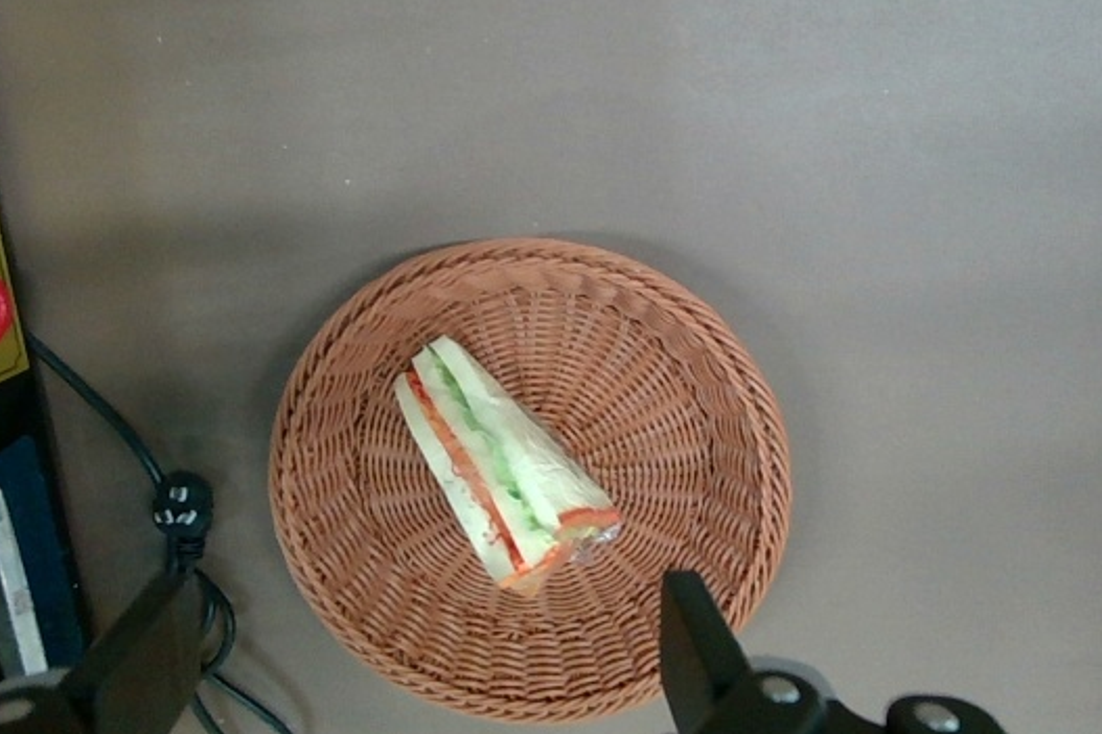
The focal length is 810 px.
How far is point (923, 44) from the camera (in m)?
0.454
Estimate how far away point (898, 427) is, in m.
0.494
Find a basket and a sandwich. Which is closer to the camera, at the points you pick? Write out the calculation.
Basket: at (705, 375), depth ≈ 46.0 cm
Sandwich: at (500, 467), depth ≈ 40.8 cm
Comparison: 40.8 < 46.0
Answer: sandwich
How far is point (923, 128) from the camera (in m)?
0.462
